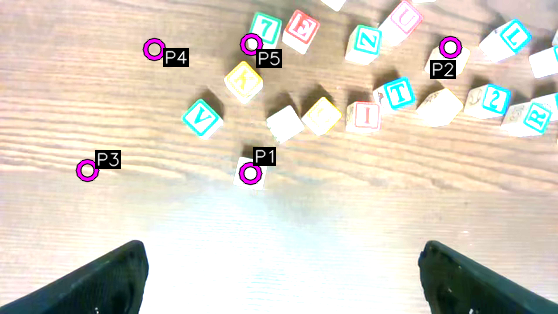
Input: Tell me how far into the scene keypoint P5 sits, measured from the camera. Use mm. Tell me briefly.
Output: The z-distance from the camera to keypoint P5 is 323 mm.
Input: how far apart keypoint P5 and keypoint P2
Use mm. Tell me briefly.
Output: The actual distance between keypoint P5 and keypoint P2 is close to 227 mm.
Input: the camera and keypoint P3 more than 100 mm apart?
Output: Yes
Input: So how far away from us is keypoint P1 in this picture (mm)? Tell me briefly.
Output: In this image, the depth of keypoint P1 is roughly 304 mm.
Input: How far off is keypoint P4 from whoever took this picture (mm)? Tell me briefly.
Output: The z-distance from the camera to keypoint P4 is 325 mm.
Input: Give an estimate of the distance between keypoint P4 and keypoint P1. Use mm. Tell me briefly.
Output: The segment joining keypoint P4 and keypoint P1 has a length of 183 mm.
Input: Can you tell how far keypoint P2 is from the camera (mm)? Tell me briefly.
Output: The z-distance from the camera to keypoint P2 is 321 mm.
